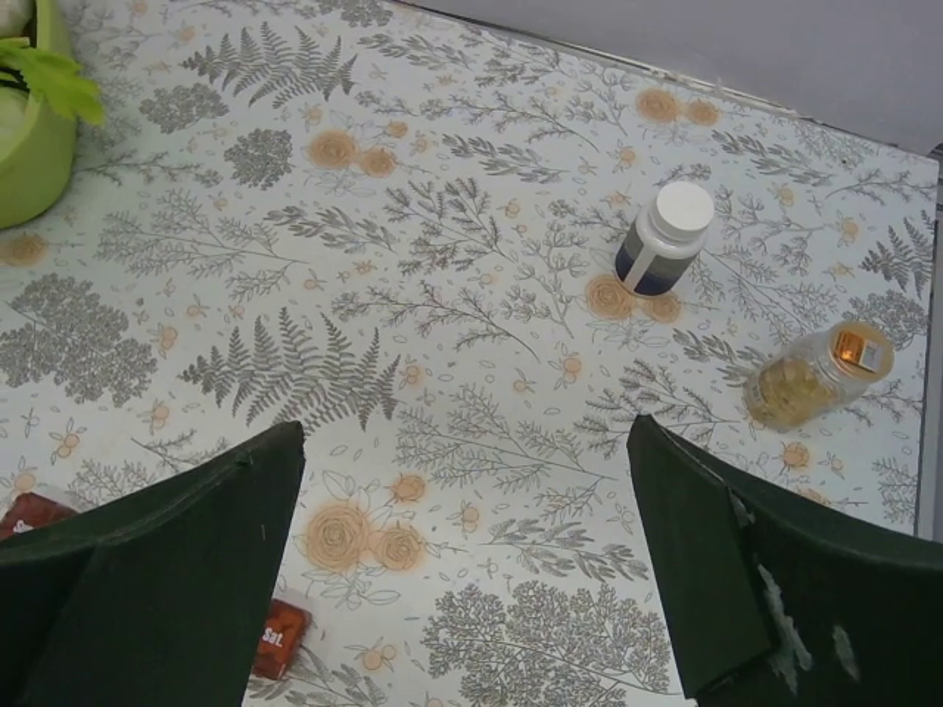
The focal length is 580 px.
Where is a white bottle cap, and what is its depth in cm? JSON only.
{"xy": [682, 212], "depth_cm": 37.3}
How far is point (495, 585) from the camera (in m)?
0.372
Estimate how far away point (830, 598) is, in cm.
6.6
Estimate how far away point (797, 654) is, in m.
0.073
